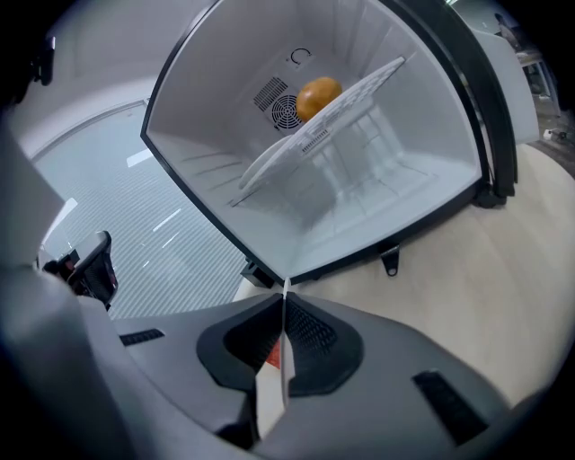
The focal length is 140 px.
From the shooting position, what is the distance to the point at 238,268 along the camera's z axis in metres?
0.784

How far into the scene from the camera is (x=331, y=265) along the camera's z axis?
22.0 cm

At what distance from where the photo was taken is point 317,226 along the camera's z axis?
32.4 centimetres

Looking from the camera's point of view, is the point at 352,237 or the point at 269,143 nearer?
the point at 352,237

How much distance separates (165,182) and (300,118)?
0.881 m

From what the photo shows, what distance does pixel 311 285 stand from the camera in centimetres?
27.5

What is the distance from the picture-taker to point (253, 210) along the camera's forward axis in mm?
290

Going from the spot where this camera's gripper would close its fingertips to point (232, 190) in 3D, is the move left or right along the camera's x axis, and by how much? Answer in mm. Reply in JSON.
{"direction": "left", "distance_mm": 110}

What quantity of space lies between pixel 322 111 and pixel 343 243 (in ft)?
0.644

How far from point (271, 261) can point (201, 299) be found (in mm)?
616

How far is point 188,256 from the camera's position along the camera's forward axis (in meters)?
0.624

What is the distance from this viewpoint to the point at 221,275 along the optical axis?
0.708 metres

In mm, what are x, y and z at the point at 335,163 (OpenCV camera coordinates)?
(121, -162, 311)

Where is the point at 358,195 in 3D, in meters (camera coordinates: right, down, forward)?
(0.162, -0.073, 0.283)

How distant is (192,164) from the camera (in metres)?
0.219

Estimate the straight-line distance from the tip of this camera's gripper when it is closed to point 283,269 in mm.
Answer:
171

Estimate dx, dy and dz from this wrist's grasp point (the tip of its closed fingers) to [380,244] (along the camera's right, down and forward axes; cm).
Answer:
(14.3, -2.8, 6.8)

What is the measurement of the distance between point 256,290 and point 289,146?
430 millimetres

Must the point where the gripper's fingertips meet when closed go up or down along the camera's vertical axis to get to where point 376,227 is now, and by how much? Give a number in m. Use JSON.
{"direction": "up", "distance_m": 0.053}

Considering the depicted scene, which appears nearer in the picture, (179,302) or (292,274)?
(292,274)

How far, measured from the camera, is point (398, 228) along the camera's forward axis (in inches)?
6.16

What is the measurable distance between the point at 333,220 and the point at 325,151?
0.174m

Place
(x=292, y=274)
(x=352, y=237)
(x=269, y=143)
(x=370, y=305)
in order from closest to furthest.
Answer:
(x=370, y=305) → (x=352, y=237) → (x=292, y=274) → (x=269, y=143)

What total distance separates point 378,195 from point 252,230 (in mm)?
257

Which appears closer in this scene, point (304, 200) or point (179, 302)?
point (304, 200)

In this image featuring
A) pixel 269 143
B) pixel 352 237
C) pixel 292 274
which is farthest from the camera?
pixel 269 143

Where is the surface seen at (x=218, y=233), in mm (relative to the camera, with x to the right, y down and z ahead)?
(-418, 33, 775)
